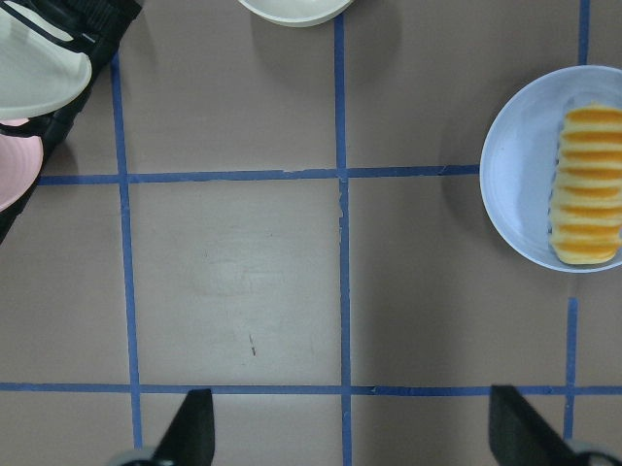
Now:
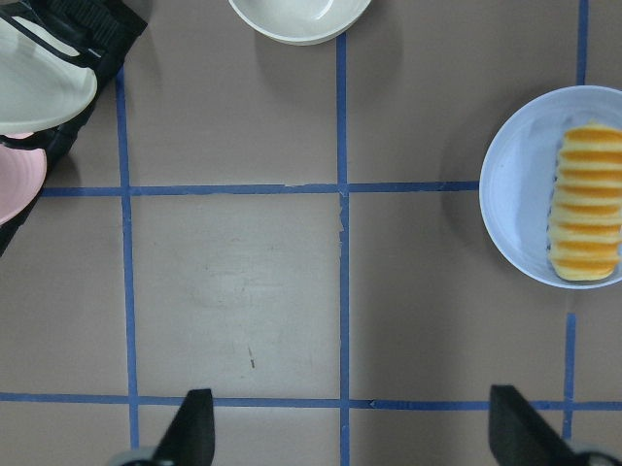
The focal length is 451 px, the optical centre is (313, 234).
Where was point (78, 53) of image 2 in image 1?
[72, 38]
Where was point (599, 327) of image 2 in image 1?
[601, 311]
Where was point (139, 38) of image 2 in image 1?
[133, 22]
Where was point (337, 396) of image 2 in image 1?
[339, 383]
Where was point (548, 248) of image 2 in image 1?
[549, 231]
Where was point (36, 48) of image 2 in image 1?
[29, 32]
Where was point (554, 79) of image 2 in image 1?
[556, 59]
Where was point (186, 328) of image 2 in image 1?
[186, 316]
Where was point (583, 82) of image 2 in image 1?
[585, 61]
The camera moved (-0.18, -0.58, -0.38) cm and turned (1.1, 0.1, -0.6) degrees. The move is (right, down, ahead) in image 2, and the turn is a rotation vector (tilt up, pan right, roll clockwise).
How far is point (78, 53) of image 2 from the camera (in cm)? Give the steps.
Same point in image 1: (72, 38)
Lens distortion: small
With the camera's turn undone = (72, 38) rotated by (-1.1, -0.1, 0.6) degrees = (75, 46)
Disparity in y = 46 - 53 = -7 px, too small to triangulate
Estimated depth ~ 44.8 cm
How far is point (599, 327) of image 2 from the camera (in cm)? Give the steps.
Same point in image 1: (601, 311)
Lens distortion: small
With the camera's turn undone = (601, 311) rotated by (-1.1, -0.1, 0.6) degrees = (600, 323)
Disparity in y = 323 - 327 = -4 px, too small to triangulate
Estimated depth ~ 47.9 cm
